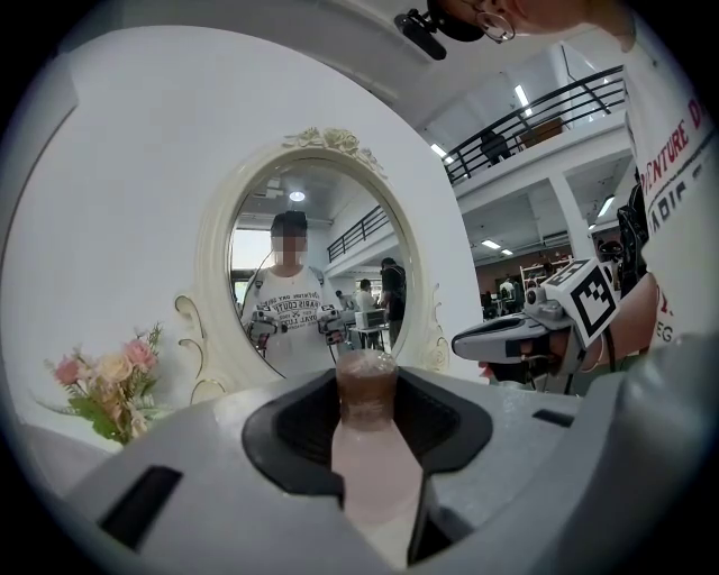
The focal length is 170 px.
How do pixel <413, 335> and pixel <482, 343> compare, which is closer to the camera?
pixel <482, 343>

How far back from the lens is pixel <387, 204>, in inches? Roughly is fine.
20 inches

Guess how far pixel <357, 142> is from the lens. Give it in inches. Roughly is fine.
15 inches

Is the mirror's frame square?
No, the mirror's frame is oval, not square.

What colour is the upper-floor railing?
The upper-floor railing is black.

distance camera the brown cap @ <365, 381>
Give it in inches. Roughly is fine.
3 inches

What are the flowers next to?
The flowers are next to the mirror, on its left.

